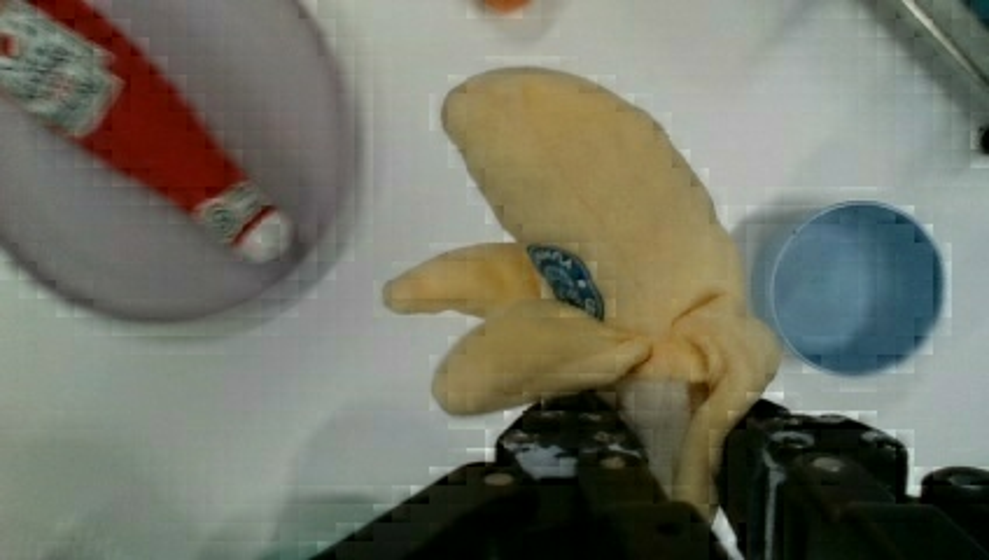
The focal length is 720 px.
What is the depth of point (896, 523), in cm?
8.9
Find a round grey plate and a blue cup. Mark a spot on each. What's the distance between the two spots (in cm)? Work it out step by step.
Round grey plate: at (138, 278), depth ≈ 46.5 cm
Blue cup: at (845, 274), depth ≈ 46.8 cm
Offset across the image ≈ 45.6 cm
Depth offset = 46.8 − 46.5 = 0.3 cm
Total distance = √(offset across the image² + depth offset²) = √(45.6² + 0.3²) = 45.6 cm
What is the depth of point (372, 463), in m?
0.475
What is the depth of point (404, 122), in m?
0.465
